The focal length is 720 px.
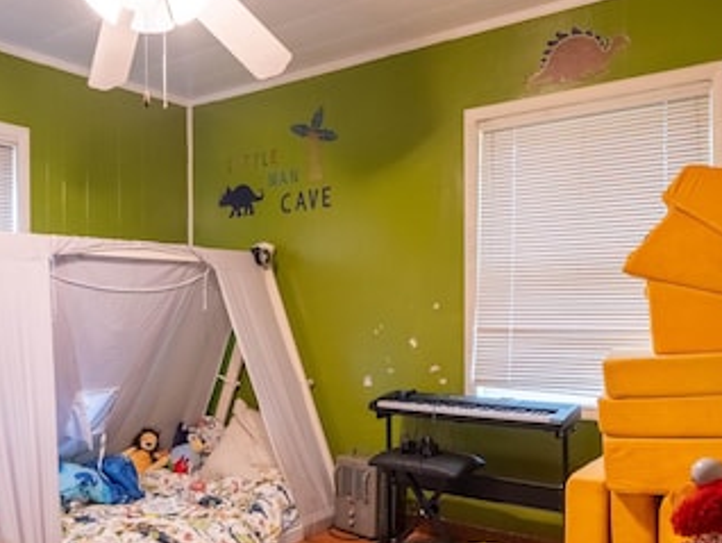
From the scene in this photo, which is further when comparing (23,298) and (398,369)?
(398,369)

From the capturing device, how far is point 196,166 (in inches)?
188

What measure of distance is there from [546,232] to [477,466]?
1.17 m

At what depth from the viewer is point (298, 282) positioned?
436 centimetres

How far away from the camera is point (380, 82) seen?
13.5ft

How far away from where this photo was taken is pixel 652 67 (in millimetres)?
3481

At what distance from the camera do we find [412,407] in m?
3.48

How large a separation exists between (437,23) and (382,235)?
1.10 meters

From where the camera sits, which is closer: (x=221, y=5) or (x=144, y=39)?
(x=221, y=5)

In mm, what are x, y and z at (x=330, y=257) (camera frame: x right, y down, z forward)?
(-200, -71, 4253)

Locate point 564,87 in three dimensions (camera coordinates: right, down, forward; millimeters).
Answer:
(910, -843, 3655)

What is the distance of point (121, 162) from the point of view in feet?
14.1

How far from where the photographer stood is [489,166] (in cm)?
384

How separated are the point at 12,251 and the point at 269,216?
207cm

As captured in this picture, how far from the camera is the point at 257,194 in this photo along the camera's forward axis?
4.52 m

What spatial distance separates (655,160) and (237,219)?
235cm

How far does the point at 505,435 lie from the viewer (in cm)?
369

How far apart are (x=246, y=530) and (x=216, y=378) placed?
4.03ft

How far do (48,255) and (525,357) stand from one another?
2.31 m

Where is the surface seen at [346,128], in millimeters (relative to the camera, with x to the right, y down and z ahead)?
(-111, -807, 4221)
